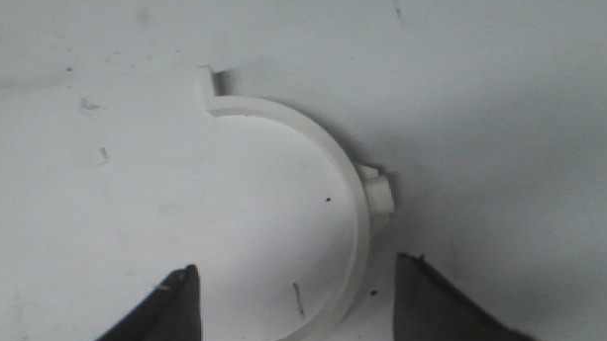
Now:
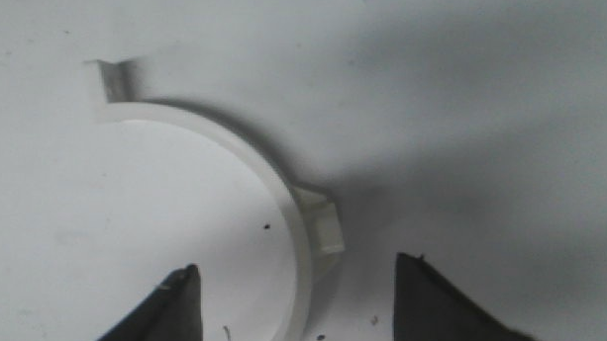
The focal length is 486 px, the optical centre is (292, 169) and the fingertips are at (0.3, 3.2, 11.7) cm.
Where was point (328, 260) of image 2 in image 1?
[380, 219]
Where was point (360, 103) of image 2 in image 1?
[401, 101]
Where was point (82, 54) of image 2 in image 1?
[190, 66]
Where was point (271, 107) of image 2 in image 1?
[334, 104]
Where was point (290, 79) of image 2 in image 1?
[348, 84]
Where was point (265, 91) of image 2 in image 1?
[330, 92]
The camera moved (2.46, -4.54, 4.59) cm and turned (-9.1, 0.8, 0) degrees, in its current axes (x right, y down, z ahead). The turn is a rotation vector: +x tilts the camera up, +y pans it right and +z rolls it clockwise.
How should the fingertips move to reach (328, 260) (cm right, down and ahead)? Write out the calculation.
In image 1: (380, 219)
Lens distortion: small
Corrected for the turn = (380, 219) rotated by (9.1, -0.8, 0) degrees = (373, 142)
Shift in y = 142 - 260 = -118 px
Pixels from centre = 142 - 169 = -27 px
Depth = (focal length × move down - pixels from centre × move ahead) / shift = (486 × (-4.54) - (-27) × 4.59) / (-118) = (-2206.44 - (-123.93)) / (-118) = -2082.51 / (-118) = 17.6 cm
Right of the camera = (x - centre x) × depth / focal length = (328 - 292) × 17.6 / 486 = 1.3 cm
Down from the camera = (y - centre y) × depth / focal length = (260 - 169) × 17.6 / 486 = 3.3 cm
From the fingertips = (right, down, depth) - fingertips = (1.3, 3.3, 17.6) - (0.3, 3.2, 11.7) = (1.0, 0.1, 5.9) cm
Is that point where the fingertips would close? no
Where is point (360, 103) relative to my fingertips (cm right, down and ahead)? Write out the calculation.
In image 1: (401, 101)
Lens distortion: small
Corrected for the turn = (401, 101) rotated by (9.1, -0.8, 0) degrees = (398, 20)
Shift in y = 20 - 103 = -83 px
Pixels from centre = 20 - 169 = -149 px
Depth = (focal length × move down - pixels from centre × move ahead) / shift = (486 × (-4.54) - (-149) × 4.59) / (-83) = (-2206.44 - (-683.91)) / (-83) = -1522.53 / (-83) = 18.3 cm
Right of the camera = (x - centre x) × depth / focal length = (360 - 292) × 18.3 / 486 = 2.6 cm
Down from the camera = (y - centre y) × depth / focal length = (103 - 169) × 18.3 / 486 = -2.5 cm
From the fingertips = (right, down, depth) - fingertips = (2.6, -2.5, 18.3) - (0.3, 3.2, 11.7) = (2.3, -5.7, 6.6) cm
Is that point where the fingertips would close? no
